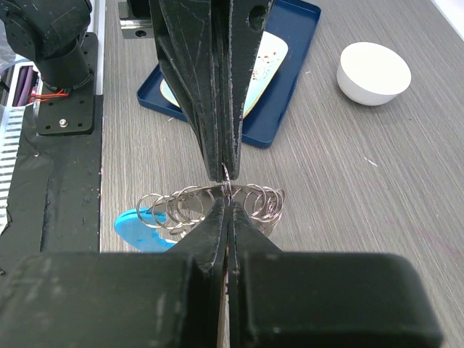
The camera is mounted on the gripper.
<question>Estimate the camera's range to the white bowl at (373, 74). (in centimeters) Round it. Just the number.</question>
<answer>46</answer>
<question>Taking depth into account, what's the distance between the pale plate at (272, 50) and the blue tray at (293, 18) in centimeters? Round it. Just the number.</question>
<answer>13</answer>
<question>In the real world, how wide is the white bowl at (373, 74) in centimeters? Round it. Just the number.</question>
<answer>11</answer>
